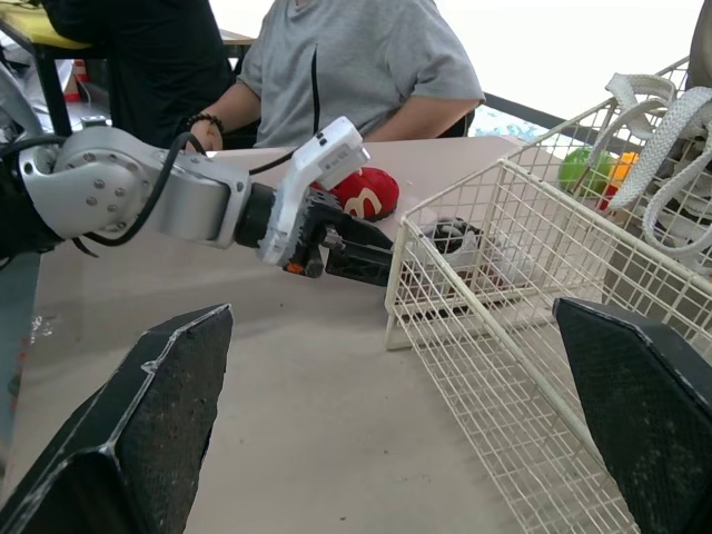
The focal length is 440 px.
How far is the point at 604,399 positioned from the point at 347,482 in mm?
187

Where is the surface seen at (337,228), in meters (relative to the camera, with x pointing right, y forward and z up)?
(-0.013, 0.330, 0.030)

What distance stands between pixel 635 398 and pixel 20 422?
299mm

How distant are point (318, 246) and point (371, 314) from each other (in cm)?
7.2

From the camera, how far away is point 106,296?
336 mm

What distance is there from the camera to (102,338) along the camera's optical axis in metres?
0.300

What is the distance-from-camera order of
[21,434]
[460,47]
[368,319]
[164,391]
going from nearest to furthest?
[164,391] < [21,434] < [368,319] < [460,47]

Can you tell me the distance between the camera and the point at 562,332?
0.320ft

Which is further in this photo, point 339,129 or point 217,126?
point 217,126

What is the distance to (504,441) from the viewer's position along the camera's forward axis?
26.6 centimetres

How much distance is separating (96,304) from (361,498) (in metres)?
0.241

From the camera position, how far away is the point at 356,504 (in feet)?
0.745

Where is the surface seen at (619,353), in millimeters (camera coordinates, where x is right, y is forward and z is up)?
(47, 77, -15)

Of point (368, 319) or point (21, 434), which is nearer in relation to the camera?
point (21, 434)

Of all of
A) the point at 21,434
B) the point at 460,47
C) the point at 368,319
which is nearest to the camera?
the point at 21,434

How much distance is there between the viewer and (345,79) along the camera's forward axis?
80.3 cm

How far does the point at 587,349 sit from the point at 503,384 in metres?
0.231

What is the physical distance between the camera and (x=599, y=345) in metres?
0.083

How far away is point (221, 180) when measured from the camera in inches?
11.55

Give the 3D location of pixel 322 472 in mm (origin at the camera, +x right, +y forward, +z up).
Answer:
(-18, 239, -112)

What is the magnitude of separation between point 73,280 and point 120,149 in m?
0.139

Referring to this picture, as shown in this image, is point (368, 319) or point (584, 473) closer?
point (584, 473)

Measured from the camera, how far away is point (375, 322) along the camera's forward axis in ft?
1.133
